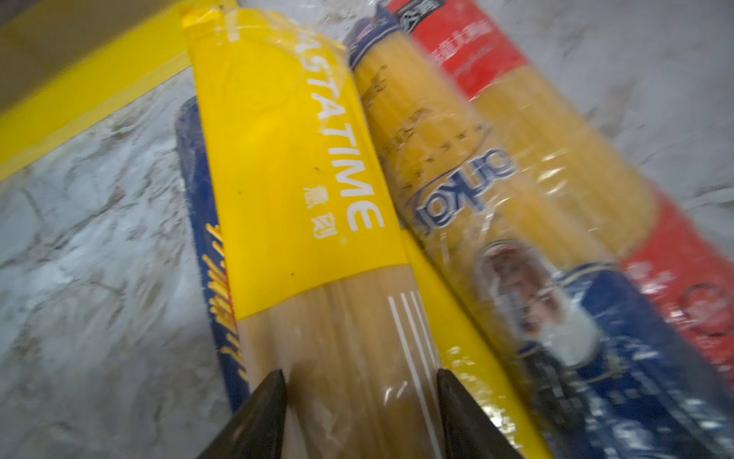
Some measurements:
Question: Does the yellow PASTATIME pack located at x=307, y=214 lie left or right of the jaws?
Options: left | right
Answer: left

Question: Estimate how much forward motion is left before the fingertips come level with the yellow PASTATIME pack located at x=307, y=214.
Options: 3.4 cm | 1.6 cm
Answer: 3.4 cm

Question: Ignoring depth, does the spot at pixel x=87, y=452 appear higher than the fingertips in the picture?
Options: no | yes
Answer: no

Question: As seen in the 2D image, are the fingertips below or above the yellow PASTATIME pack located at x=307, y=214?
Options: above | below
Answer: below

